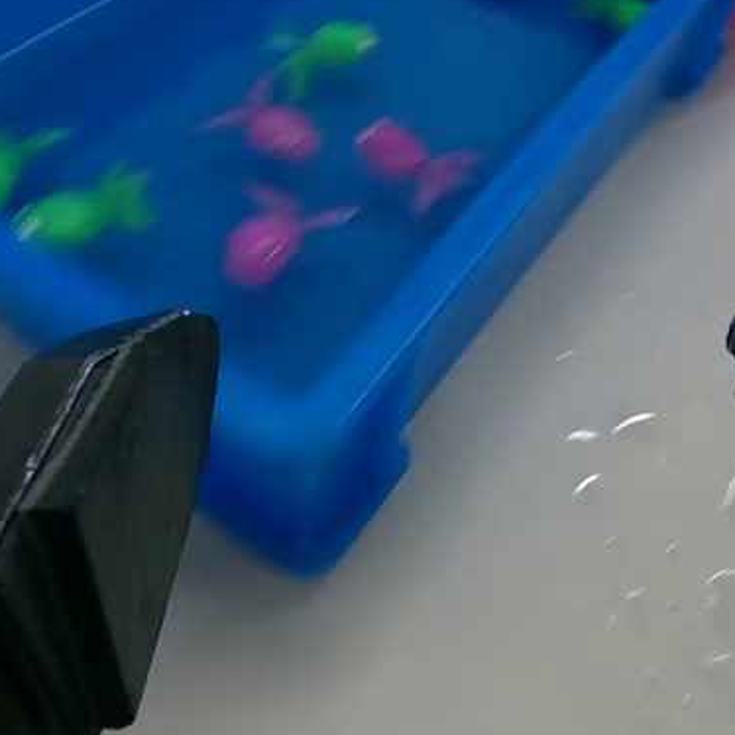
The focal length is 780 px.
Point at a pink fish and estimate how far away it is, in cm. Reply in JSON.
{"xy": [394, 154], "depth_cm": 24.7}
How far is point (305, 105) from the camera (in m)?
0.257
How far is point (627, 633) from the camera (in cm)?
19.0
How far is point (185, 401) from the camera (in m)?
0.086
